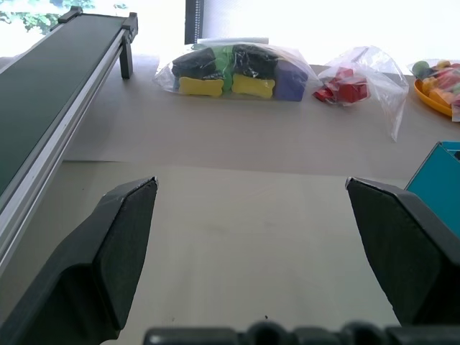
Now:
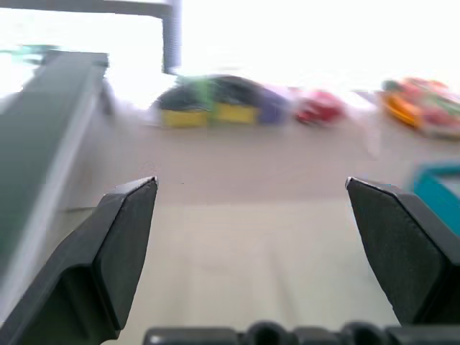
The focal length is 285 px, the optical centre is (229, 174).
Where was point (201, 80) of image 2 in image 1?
[219, 47]
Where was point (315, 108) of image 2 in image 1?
[339, 87]
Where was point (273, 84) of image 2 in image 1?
[295, 56]
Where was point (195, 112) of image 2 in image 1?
[210, 80]
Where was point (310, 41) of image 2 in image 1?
[340, 18]
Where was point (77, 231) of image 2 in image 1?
on the gripper
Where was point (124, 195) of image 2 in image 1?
on the gripper
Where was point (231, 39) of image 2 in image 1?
[257, 11]
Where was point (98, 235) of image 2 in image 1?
on the gripper
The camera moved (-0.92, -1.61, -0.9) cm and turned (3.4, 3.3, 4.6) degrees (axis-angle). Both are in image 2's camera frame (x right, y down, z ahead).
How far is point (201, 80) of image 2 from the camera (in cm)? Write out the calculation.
Same point in image 1: (219, 47)
Lens distortion: small
With the camera's turn undone = (219, 47) rotated by (-3.4, -3.3, -4.6) degrees = (194, 68)
Shift in y = 68 - 80 = -12 px
Pixels from centre = 68 - 174 = -106 px
Depth = (focal length * move down - pixels from centre * move ahead) / shift = (285 * (-1.61) - (-106) * (-0.9)) / (-12) = (-458.85 - 95.4) / (-12) = -554.25 / (-12) = 46.2 cm
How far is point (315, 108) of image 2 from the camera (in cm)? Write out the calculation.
Same point in image 1: (339, 87)
Lens distortion: small
With the camera's turn undone = (339, 87) rotated by (-3.4, -3.3, -4.6) degrees = (313, 99)
Shift in y = 99 - 108 = -9 px, too small to triangulate
Estimated depth: about 50.4 cm
